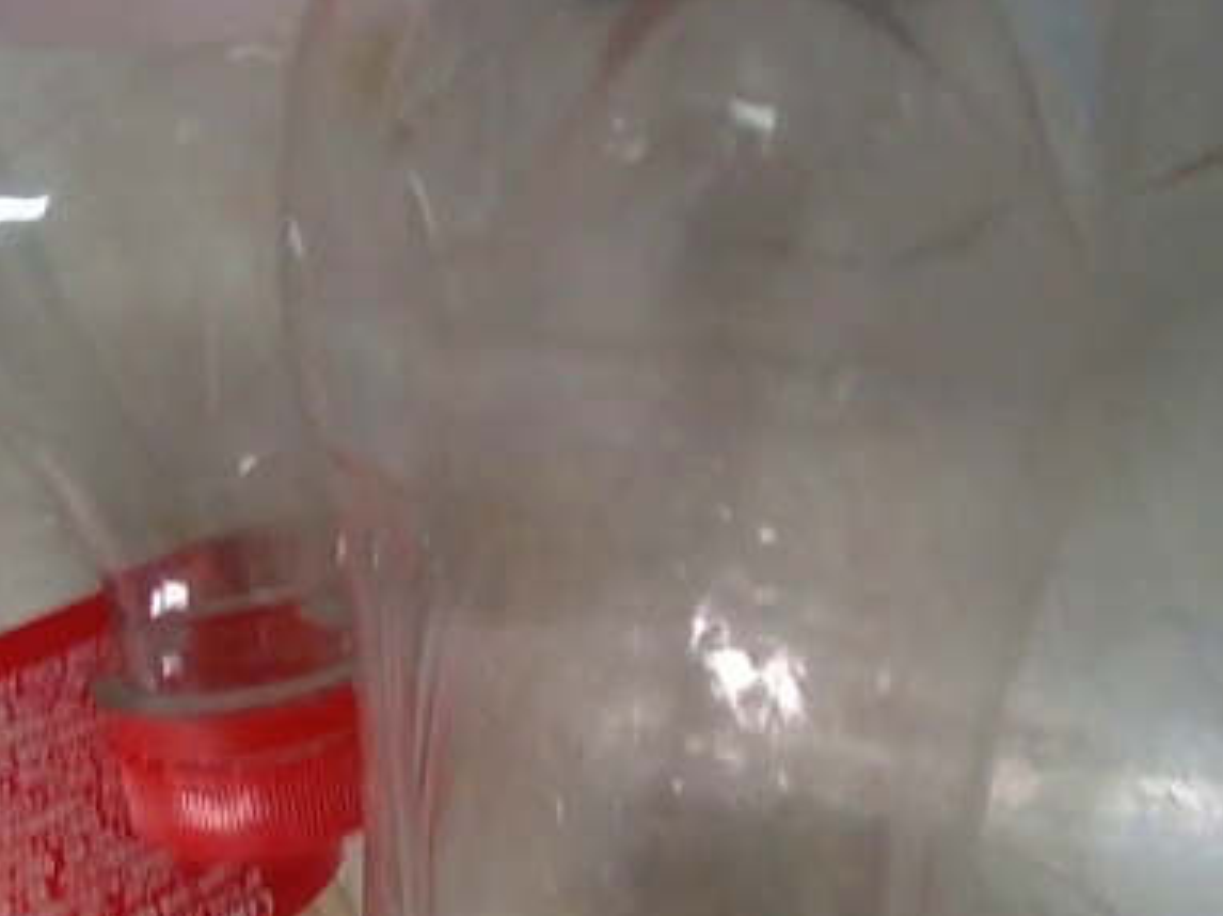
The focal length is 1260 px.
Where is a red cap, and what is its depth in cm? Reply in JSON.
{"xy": [260, 779], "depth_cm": 12.3}
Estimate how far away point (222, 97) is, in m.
0.100
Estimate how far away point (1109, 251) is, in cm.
10.8
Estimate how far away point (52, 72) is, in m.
0.096
